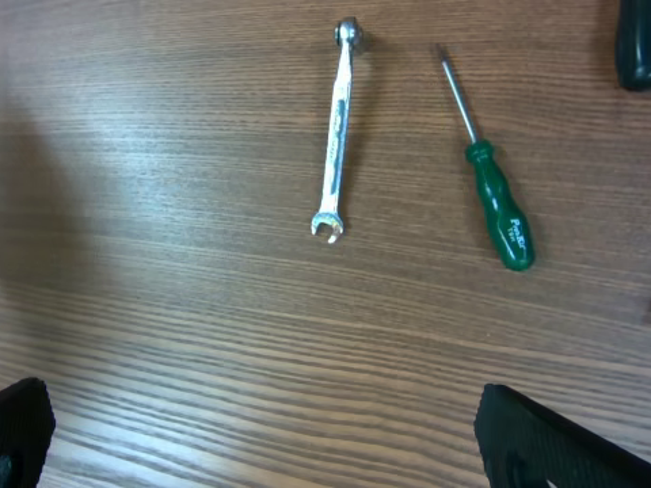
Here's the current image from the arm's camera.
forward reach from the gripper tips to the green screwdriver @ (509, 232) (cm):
14.3
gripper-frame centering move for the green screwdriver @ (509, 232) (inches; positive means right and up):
[5.1, -0.8]
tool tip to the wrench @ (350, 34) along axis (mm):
201
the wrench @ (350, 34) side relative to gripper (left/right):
right
